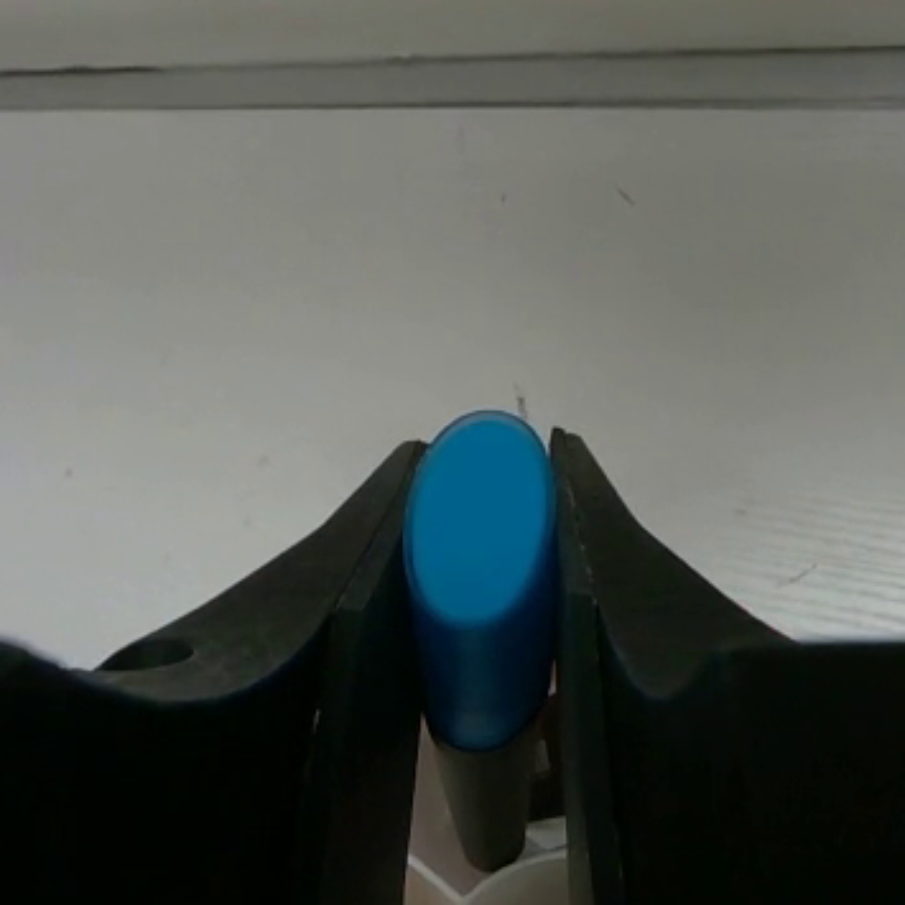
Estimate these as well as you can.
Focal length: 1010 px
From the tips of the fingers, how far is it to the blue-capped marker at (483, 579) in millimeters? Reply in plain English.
The fingertips are 45 mm from the blue-capped marker at (483, 579).
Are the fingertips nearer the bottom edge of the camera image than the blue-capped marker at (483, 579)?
No.
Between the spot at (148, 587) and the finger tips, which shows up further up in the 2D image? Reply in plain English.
In the 2D image, the finger tips appear further up.
